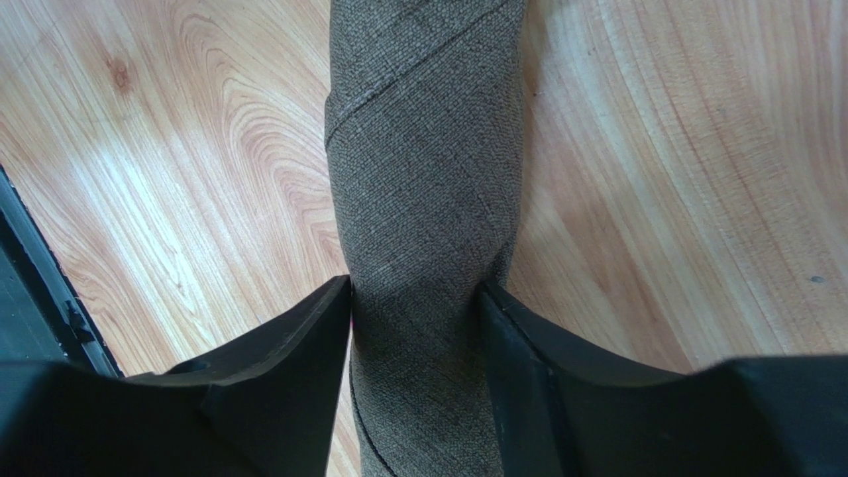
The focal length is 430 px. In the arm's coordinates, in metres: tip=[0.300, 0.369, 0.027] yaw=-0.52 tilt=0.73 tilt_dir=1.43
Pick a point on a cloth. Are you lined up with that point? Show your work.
Cloth: pixel (425, 121)
Spot straight below the gripper: (417, 286)
Offset right in the picture ≈ 0.009 m
Offset up in the picture ≈ 0.055 m
Picture right, in the arm's axes = (cos(yaw), sin(yaw)) = (cos(-0.52), sin(-0.52)) = (0.868, -0.497)
Picture up, in the arm's axes = (-sin(yaw), cos(yaw)) = (0.497, 0.868)
Move = offset right × picture right + offset up × picture up = 0.009 × (0.868, -0.497) + 0.055 × (0.497, 0.868) = (0.035, 0.043) m
Goal = tip + move = (0.300, 0.369) + (0.035, 0.043) = (0.335, 0.412) m
Length of the move = √(0.035² + 0.043²) = 0.055 m
Lined up (within 0.02 m)? 0.055 ≥ 0.02, so no
